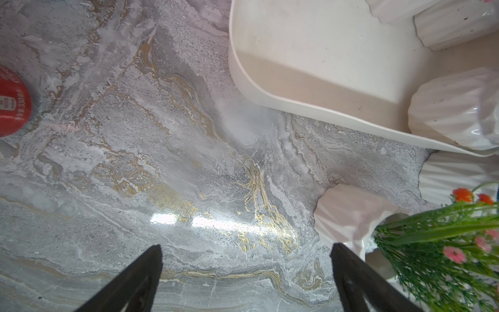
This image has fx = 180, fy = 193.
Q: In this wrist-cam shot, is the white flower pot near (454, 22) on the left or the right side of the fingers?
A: Right.
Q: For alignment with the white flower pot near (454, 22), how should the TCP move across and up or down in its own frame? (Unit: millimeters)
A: Right by 261 millimeters; up by 127 millimeters.
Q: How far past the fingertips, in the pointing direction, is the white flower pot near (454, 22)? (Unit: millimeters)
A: ~203 millimeters.
